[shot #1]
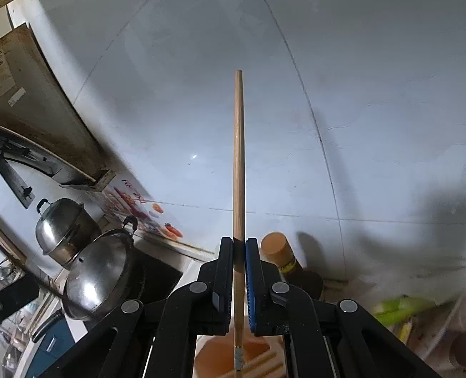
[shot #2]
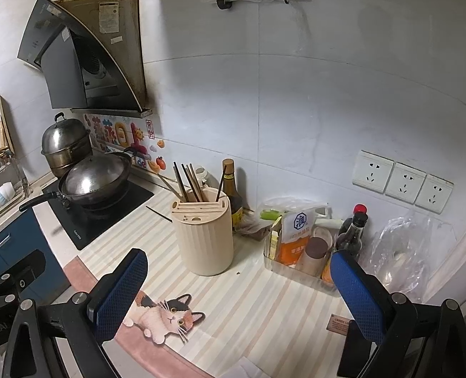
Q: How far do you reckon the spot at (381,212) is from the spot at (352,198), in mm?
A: 87
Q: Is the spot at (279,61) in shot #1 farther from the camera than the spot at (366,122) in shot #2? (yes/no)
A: no
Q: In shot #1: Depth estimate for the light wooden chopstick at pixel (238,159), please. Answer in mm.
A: 120
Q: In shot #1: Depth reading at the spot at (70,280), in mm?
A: 477
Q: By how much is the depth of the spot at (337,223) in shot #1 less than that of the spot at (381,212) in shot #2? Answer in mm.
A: 199
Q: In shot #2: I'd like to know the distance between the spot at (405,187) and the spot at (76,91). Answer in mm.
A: 963
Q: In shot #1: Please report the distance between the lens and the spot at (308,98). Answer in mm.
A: 158
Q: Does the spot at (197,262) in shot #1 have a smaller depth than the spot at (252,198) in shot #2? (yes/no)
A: yes
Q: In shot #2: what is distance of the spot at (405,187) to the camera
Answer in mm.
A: 376
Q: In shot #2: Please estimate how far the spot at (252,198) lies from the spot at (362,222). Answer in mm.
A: 342
